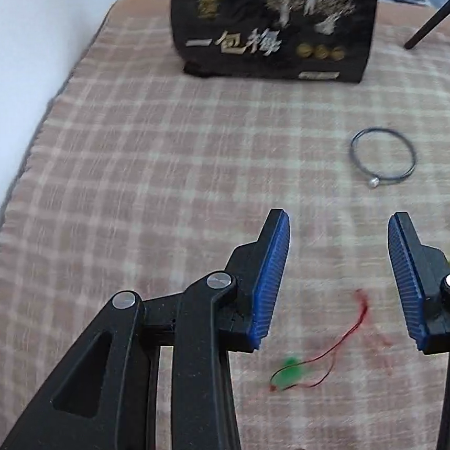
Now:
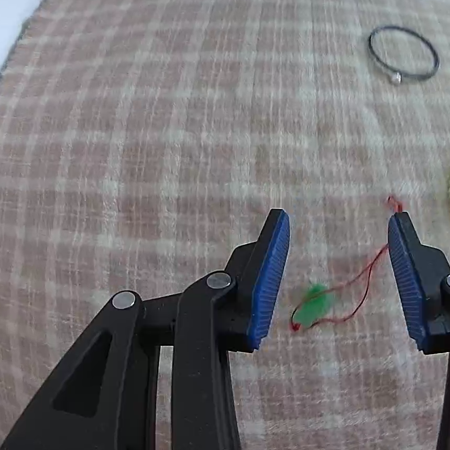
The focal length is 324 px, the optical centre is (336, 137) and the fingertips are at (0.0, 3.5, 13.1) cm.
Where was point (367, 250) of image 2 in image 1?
[335, 332]
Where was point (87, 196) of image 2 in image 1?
[110, 272]
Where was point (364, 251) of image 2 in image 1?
[333, 333]
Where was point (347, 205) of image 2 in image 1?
[321, 296]
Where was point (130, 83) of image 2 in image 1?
[144, 180]
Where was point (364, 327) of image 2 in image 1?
[329, 392]
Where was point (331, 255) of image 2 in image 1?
[306, 335]
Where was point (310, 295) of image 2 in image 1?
[286, 365]
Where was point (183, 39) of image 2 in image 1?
[189, 141]
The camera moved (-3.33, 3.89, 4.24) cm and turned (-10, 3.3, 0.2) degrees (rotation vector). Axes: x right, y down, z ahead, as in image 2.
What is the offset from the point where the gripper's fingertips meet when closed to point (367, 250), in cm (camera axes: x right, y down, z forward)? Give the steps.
Same point in image 1: (335, 332)
Lens distortion: noticeable, but triangulation still works here
With the camera's turn undone = (335, 332) rotated by (10, -3.3, -0.2) degrees = (318, 262)
Parallax in x = 318 - 367 = -49 px
Pixels from centre = 318 - 336 = -18 px
Depth = (focal length × move right - pixels from centre × move ahead) / parallax = (324 × (-3.33) - (-18) × 4.24) / (-49) = (-1078.92 - (-76.32)) / (-49) = -1002.6 / (-49) = 20.5 cm
Right of the camera ≈ 2.1 cm
Down from the camera ≈ 7.4 cm
From the fingertips = (right, down, depth) - fingertips = (2.1, 7.4, 20.5) - (0.0, 3.5, 13.1) = (2.1, 3.9, 7.4) cm
Between the fingers? no
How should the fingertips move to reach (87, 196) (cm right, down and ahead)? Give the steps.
Same point in image 1: (110, 272)
Lens distortion: too large to triangulate
Depth ≈ 17.4 cm
Right of the camera ≈ -17.3 cm
Down from the camera ≈ 4.1 cm
From the fingertips = (right, down, depth) - fingertips = (-17.3, 4.1, 17.4) - (0.0, 3.5, 13.1) = (-17.3, 0.6, 4.3) cm
Between the fingers? no
